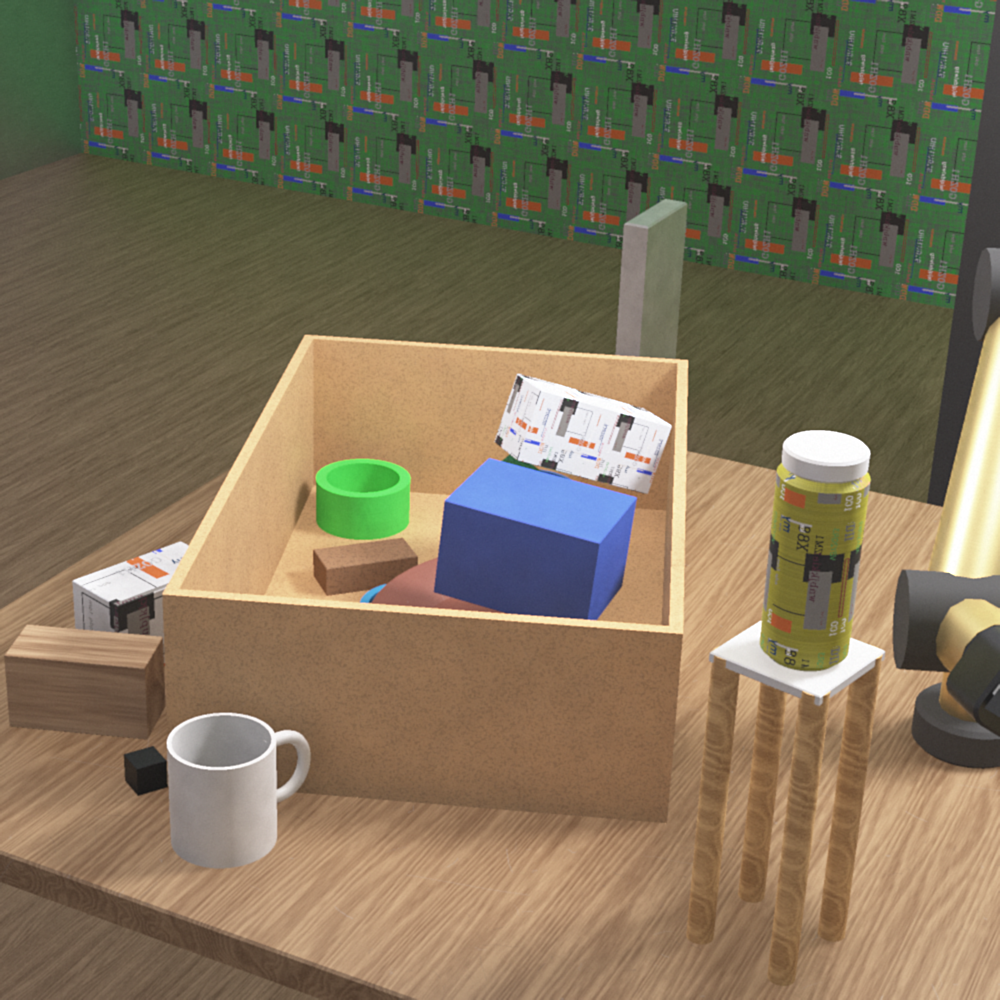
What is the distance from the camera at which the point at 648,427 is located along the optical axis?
1.837 m

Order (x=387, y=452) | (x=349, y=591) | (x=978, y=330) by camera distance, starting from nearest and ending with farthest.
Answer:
(x=978, y=330) < (x=349, y=591) < (x=387, y=452)

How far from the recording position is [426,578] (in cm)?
176.9

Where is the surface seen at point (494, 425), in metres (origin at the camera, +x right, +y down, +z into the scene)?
(-0.006, -0.078, 2.064)

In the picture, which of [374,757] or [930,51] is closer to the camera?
[374,757]

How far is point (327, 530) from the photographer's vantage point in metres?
2.003

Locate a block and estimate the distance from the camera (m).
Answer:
(85, 681), 1.619 m

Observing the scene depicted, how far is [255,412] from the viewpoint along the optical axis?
410.6cm

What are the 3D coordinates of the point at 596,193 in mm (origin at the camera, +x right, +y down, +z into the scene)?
(257, -817, 5228)

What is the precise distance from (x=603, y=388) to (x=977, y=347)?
2.515ft

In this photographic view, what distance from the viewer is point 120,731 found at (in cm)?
163.5

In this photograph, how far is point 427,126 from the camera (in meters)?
5.387

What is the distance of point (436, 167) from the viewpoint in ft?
17.783

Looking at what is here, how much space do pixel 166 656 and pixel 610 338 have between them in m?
3.158

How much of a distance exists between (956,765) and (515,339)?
301.1 centimetres

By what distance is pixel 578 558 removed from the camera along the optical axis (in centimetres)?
158.9

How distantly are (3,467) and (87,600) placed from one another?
7.136ft

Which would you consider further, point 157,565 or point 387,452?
point 387,452
